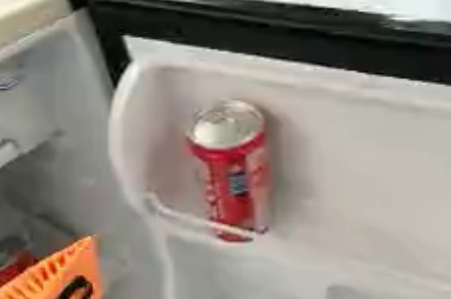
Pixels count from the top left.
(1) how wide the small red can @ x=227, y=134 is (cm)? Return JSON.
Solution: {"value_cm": 5.0}
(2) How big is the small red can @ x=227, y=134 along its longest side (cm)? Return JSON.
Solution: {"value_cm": 9.3}
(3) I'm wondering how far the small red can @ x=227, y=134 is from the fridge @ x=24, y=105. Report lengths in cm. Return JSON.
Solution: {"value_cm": 24.1}
